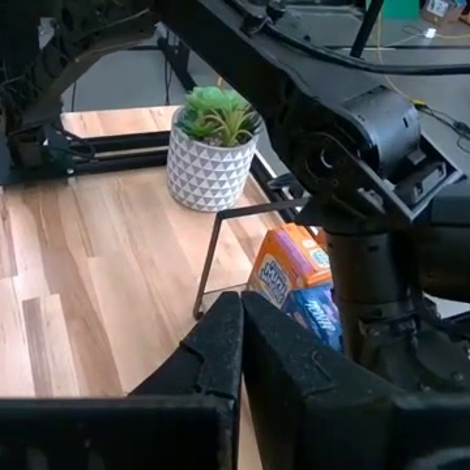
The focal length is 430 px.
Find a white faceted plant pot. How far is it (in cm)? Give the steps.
Location: (209, 169)
Edge pixels: (169, 153), (246, 178)
Span in the image = sqrt((246 - 169)^2 + (178 - 153)^2) = 81 px
True span ≈ 12.4 cm
Depth = focal length * true span / span in the image = 430 * 12.4 / 81 = 65.8 cm
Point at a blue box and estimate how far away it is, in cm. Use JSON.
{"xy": [310, 307], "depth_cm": 38.0}
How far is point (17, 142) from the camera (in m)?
0.618
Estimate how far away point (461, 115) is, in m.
3.032
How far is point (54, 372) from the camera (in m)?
0.470
